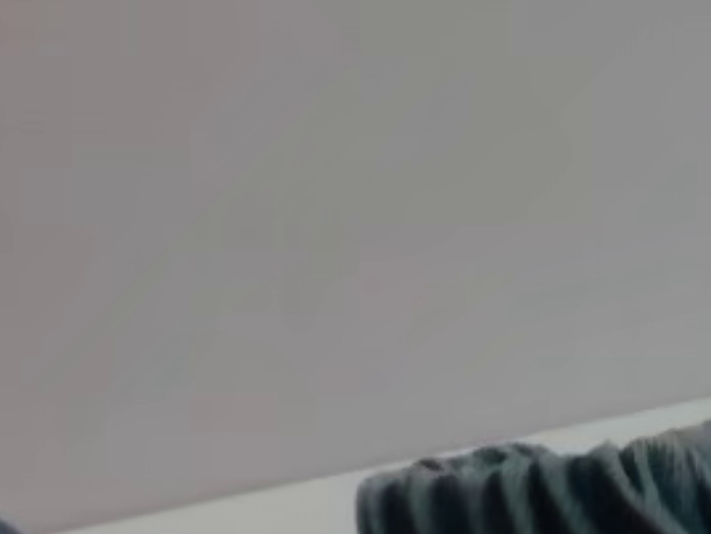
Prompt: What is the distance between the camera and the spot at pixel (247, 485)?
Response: Maybe 391 mm.

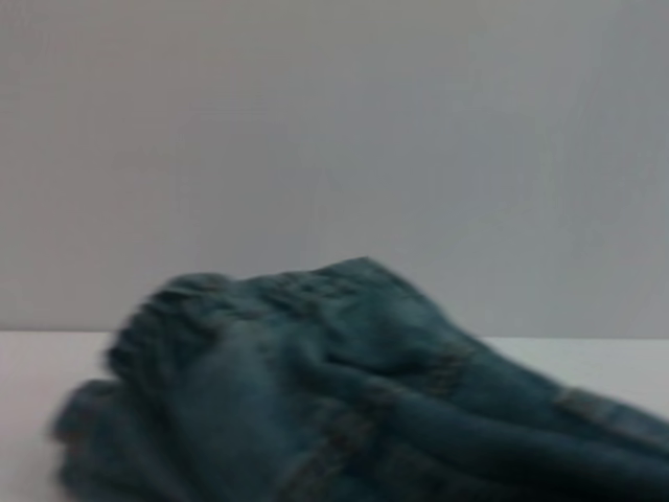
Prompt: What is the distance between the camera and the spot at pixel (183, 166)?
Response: Maybe 429 mm.

